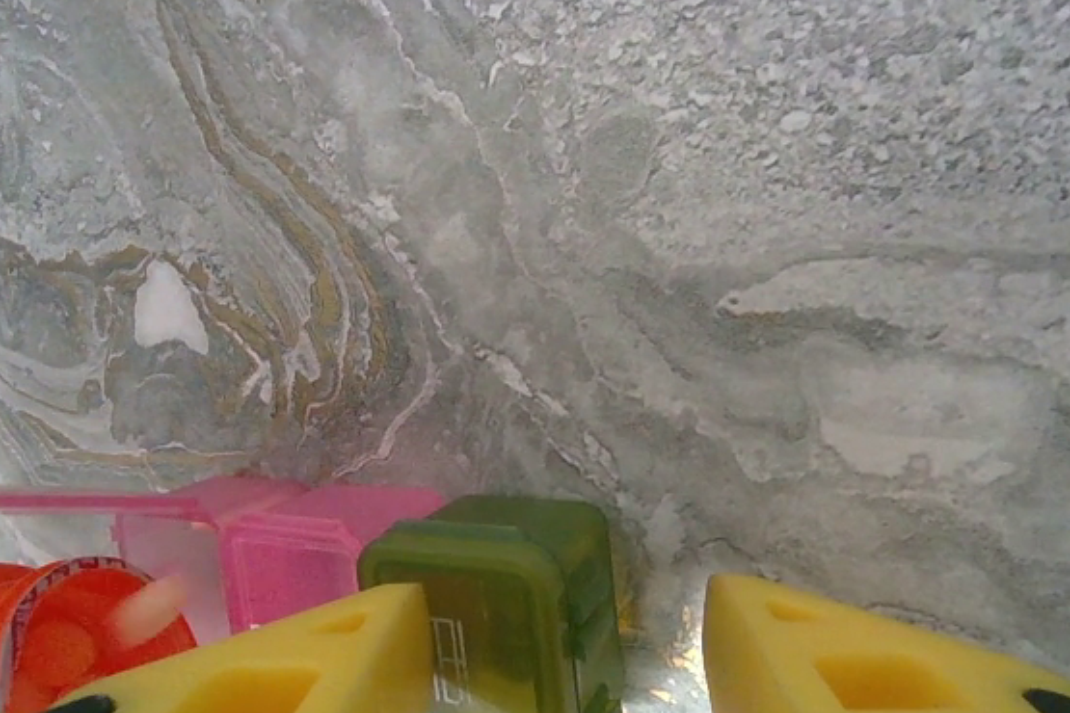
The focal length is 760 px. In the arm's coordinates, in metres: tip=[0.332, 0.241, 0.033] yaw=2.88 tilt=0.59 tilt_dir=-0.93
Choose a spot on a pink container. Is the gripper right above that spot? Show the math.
Pink container: at (263, 550)
Where the gripper would land: (568, 615)
Offset right in the picture ≈ -0.046 m
Offset up in the picture ≈ 0.002 m
Picture right, in the arm's axes = (cos(yaw), sin(yaw)) = (cos(2.88), sin(2.88)) = (-0.966, 0.259)
Picture up, in the arm's axes = (-sin(yaw), cos(yaw)) = (-0.259, -0.966)
Move = offset right × picture right + offset up × picture up = -0.046 × (-0.966, 0.259) + 0.002 × (-0.259, -0.966) = (0.044, -0.014) m
New position = tip + move = (0.332, 0.241) + (0.044, -0.014) = (0.376, 0.227) m
Length of the move = √(0.044² + (-0.014)²) = 0.046 m
Lined up (within 0.02 m)? 0.046 ≥ 0.02, so no
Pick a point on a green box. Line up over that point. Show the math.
Green box: at (511, 569)
Where the gripper would land: (568, 615)
Offset right in the picture ≈ -0.003 m
Offset up in the picture ≈ 0.007 m
Picture right, in the arm's axes = (cos(yaw), sin(yaw)) = (cos(2.88), sin(2.88)) = (-0.966, 0.259)
Picture up, in the arm's axes = (-sin(yaw), cos(yaw)) = (-0.259, -0.966)
Move = offset right × picture right + offset up × picture up = -0.003 × (-0.966, 0.259) + 0.007 × (-0.259, -0.966) = (0.001, -0.008) m
New position = tip + move = (0.332, 0.241) + (0.001, -0.008) = (0.333, 0.233) m
Length of the move = √(0.001² + (-0.008)²) = 0.008 m
Lined up before the move (within 0.02 m)? 0.008 < 0.02, so yes
